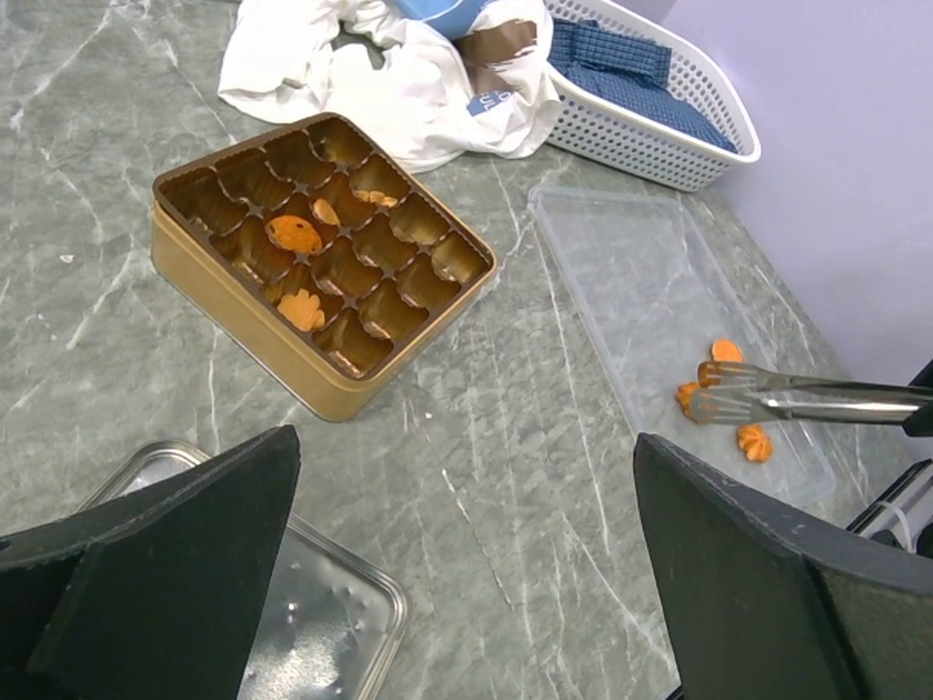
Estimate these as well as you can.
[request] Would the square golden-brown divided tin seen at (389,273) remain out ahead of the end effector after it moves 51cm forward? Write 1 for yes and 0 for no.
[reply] 0
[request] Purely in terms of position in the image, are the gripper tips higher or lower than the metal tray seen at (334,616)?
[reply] higher
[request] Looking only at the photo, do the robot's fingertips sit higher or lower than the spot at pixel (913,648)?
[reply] higher
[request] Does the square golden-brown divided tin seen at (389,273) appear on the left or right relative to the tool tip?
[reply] left
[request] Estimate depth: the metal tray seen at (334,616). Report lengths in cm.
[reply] 35.2
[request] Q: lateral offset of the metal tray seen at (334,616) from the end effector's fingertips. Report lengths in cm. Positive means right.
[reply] -8.5
